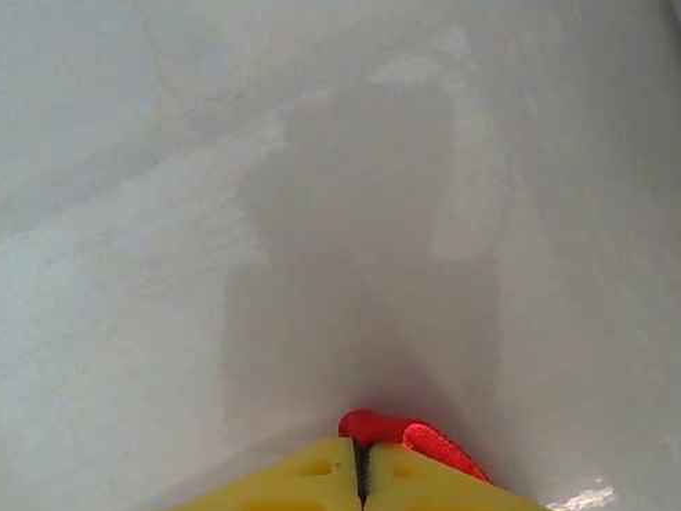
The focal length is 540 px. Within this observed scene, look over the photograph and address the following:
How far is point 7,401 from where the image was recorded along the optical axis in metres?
0.106

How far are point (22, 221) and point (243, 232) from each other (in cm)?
4.0

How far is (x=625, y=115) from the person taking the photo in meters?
0.092

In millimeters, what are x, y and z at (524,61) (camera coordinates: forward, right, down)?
(91, 31, -33)

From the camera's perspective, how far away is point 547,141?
0.306 ft

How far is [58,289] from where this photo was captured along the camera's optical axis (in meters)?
0.102

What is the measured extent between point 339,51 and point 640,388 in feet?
0.274

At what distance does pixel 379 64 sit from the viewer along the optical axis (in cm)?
9.2

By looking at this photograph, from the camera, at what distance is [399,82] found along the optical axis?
0.092 m

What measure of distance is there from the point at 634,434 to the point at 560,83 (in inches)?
2.69

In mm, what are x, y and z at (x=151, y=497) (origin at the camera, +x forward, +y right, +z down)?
(109, -38, 49)

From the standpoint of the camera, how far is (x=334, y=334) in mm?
101

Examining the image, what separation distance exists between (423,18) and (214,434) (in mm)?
85

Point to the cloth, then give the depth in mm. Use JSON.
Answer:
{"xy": [409, 434], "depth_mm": 95}

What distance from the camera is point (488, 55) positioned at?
9.1cm
